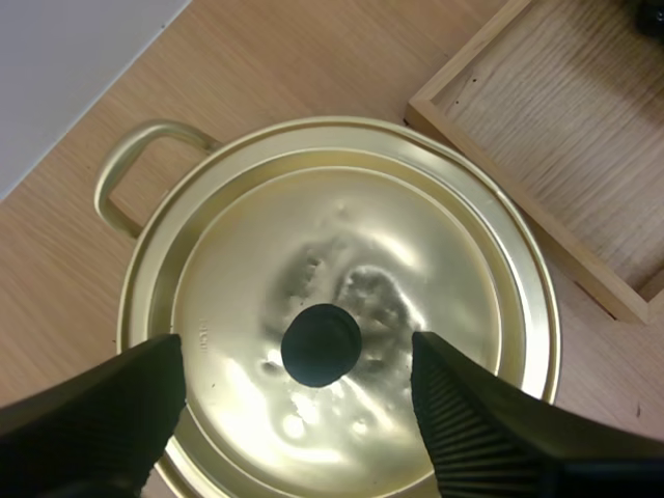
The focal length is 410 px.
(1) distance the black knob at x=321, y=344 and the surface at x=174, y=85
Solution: 200 millimeters
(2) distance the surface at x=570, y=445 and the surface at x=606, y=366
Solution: 201 millimeters
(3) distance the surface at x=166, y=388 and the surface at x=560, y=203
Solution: 205 millimeters
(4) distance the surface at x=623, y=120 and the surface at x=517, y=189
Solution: 73 millimeters
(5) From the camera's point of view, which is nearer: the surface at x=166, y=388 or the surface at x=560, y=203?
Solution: the surface at x=166, y=388
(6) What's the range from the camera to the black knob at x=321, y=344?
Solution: 130 millimeters
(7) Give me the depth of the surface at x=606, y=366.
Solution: 215 millimeters
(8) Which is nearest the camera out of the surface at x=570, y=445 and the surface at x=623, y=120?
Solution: the surface at x=570, y=445
